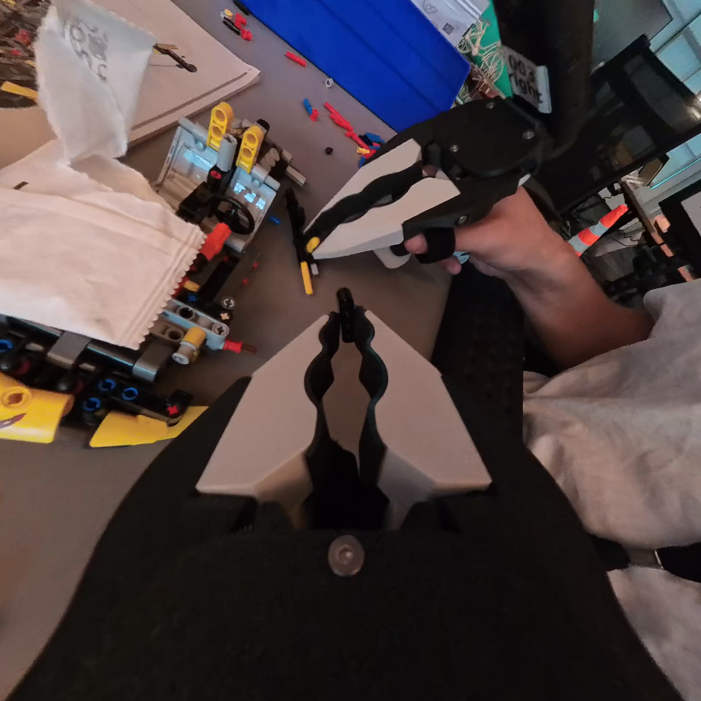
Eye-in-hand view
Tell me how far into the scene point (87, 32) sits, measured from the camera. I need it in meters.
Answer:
About 0.100 meters.
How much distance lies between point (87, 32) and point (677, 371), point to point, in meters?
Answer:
I get 0.373 meters.
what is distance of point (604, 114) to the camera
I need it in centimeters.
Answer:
95.9 centimeters or so.
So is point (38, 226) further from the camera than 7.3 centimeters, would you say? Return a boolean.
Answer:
True
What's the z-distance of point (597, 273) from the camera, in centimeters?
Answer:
The camera is 353.4 centimeters from point (597, 273).
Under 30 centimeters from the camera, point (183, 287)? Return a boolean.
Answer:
True
